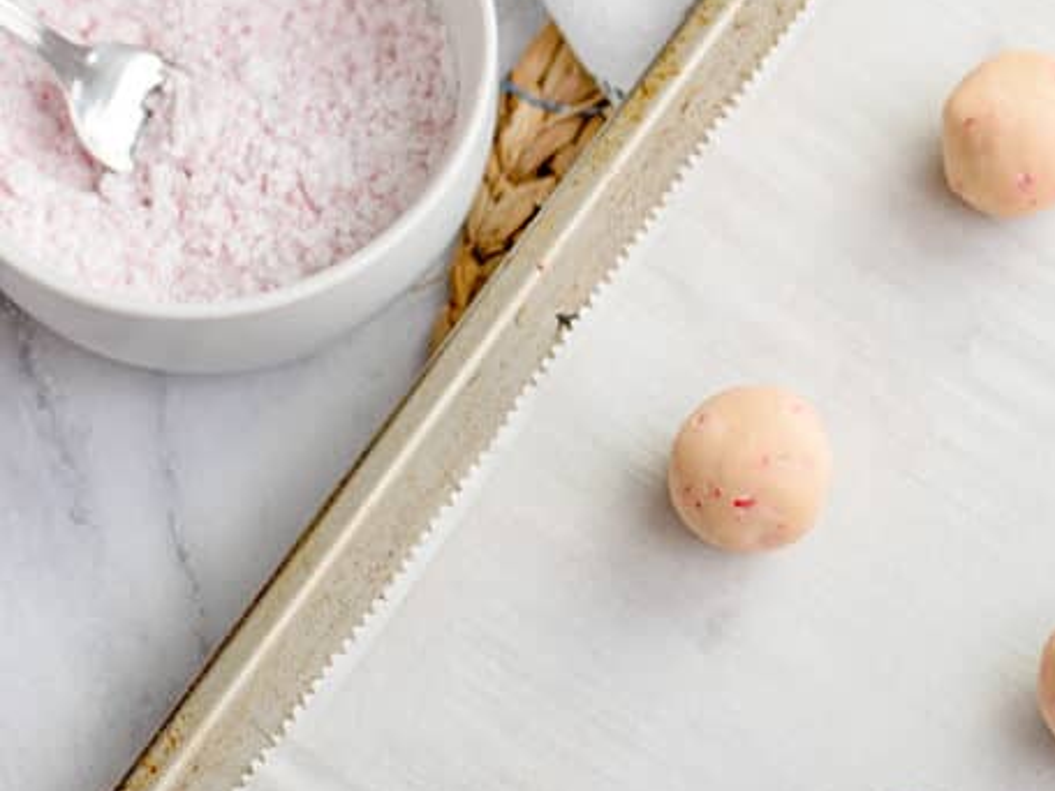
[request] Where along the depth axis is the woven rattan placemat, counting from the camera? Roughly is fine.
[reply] 856 millimetres
